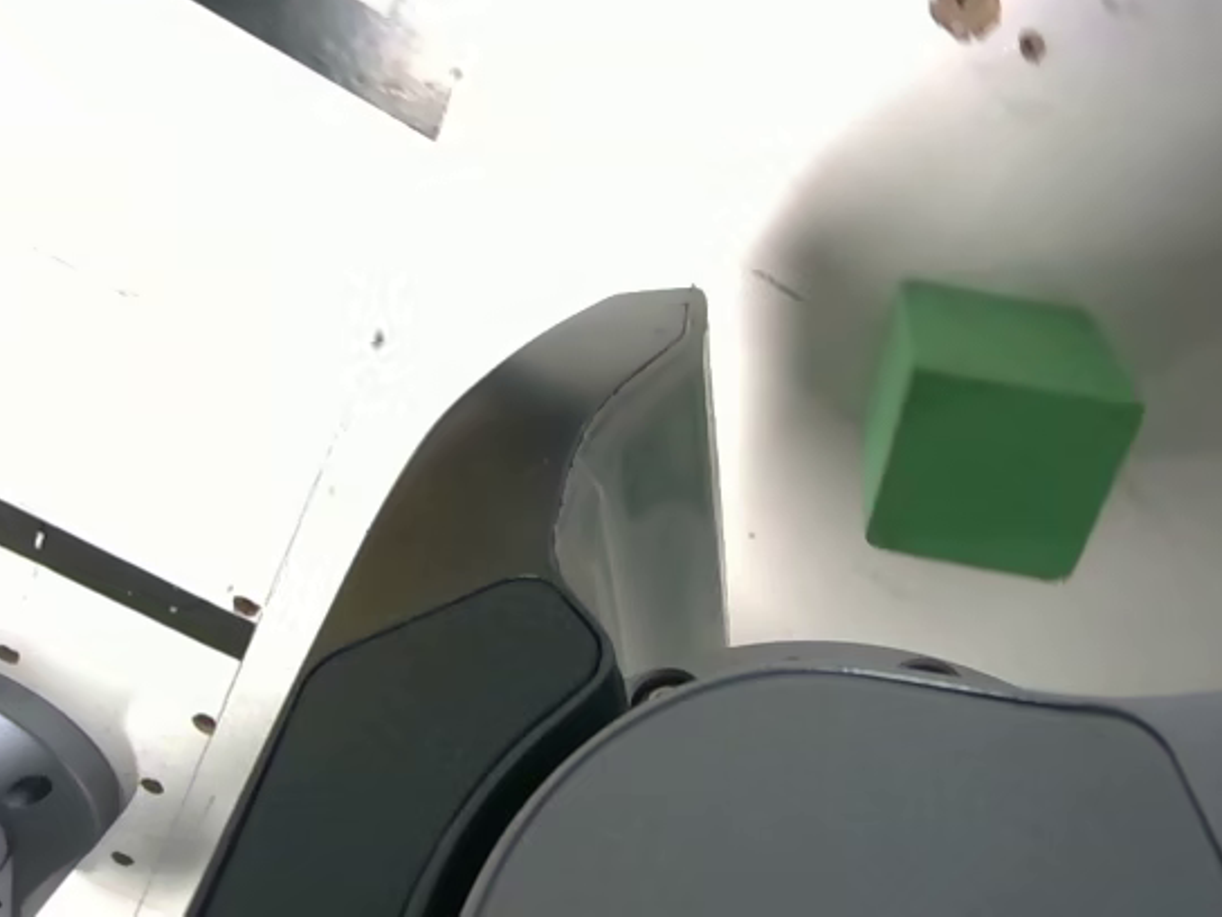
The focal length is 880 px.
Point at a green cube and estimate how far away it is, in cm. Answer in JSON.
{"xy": [1005, 412], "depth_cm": 14.9}
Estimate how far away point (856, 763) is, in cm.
5.5
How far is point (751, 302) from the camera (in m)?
0.191
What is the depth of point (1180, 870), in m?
0.048
